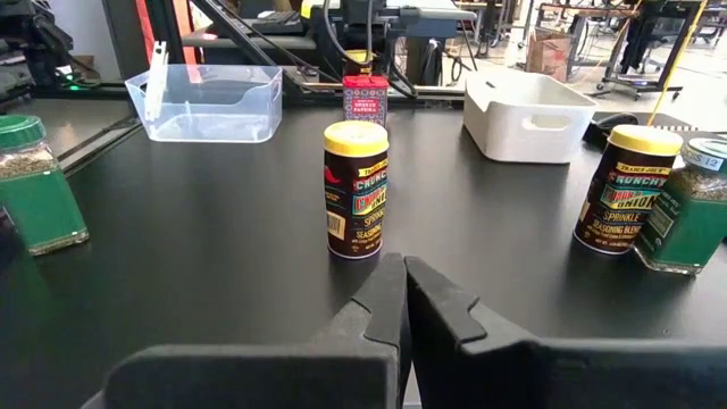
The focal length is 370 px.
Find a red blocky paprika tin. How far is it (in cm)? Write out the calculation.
Pixel: (365, 86)
Edge pixels: (343, 100), (386, 100)
Apparent span = 386 - 343 = 43 px
Physical span ≈ 6.5 cm
Distance from the camera = focal length · physical span / apparent span = 370 · 6.5 / 43 = 55.9 cm
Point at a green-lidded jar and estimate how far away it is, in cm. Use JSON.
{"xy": [36, 197], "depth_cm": 29.7}
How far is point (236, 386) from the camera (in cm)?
3.6
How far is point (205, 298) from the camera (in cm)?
28.4
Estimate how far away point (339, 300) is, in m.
0.287
